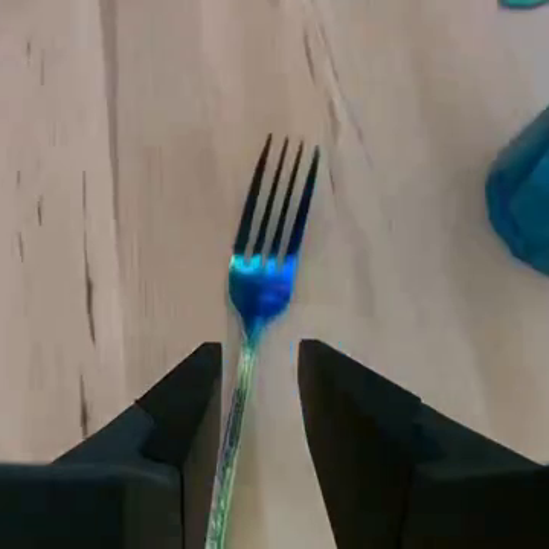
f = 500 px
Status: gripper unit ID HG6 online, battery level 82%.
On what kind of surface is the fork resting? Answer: The fork is resting on a light wooden surface.
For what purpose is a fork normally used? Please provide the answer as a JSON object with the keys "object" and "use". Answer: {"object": "fork", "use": "picking up and eating food"}
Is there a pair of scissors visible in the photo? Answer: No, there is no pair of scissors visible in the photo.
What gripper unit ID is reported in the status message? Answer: The reported gripper unit ID is HG6.
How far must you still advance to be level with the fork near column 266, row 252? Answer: The axial distance from the jaws to the fork near column 266, row 252 is 84 mm.
